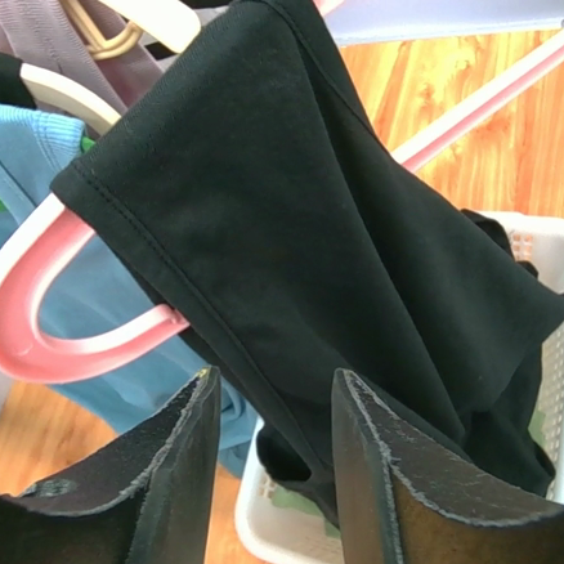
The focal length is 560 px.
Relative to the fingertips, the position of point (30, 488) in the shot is lower.
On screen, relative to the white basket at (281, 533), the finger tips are higher.
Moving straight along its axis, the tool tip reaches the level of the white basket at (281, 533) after 82 mm.
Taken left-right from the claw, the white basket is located 1 mm right.
